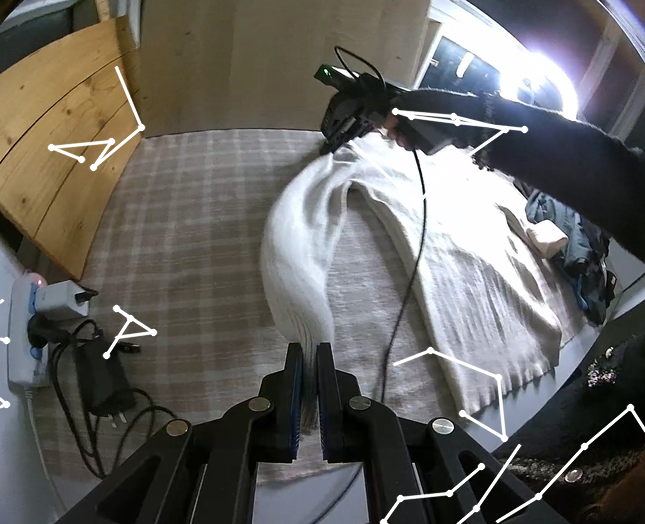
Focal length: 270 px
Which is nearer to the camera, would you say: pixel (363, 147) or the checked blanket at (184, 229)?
the checked blanket at (184, 229)

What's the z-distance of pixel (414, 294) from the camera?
38.0 cm

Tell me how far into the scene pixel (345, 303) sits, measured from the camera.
35.0 cm

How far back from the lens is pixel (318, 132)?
55.3 cm

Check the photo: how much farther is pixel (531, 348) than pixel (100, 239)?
7.3 cm

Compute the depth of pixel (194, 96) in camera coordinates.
40.5 cm

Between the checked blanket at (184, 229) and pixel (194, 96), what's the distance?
29.3 cm

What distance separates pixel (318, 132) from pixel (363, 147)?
10.5 cm

